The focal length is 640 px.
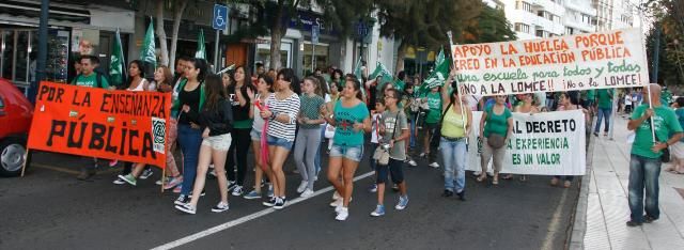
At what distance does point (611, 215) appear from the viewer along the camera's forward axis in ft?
26.7

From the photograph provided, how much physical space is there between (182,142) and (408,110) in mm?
6304

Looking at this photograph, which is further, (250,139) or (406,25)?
(406,25)

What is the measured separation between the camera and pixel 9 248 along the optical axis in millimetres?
5379

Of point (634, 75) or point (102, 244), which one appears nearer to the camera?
point (102, 244)

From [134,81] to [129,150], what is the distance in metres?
1.10

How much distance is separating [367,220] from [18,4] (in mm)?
12374

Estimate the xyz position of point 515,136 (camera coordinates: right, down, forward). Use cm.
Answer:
(284, 18, 1048)

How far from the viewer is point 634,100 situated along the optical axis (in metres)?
32.1

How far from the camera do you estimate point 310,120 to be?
7.90 metres

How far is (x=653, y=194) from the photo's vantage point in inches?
291

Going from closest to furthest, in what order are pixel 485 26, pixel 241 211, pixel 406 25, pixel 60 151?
pixel 241 211 → pixel 60 151 → pixel 406 25 → pixel 485 26

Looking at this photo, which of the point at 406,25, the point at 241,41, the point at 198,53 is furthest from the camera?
the point at 406,25

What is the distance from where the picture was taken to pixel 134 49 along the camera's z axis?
65.2ft

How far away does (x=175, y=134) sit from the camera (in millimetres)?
8477

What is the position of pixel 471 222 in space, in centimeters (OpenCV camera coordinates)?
(149, 113, 738)

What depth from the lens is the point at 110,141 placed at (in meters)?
8.34

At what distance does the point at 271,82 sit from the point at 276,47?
13.0 m

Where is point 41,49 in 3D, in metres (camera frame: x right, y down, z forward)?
(-5.11, -1.28, 10.88)

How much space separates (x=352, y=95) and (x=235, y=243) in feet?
6.99

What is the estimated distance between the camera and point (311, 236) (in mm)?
6305

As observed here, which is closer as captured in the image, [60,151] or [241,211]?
[241,211]

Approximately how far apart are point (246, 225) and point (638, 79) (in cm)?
519
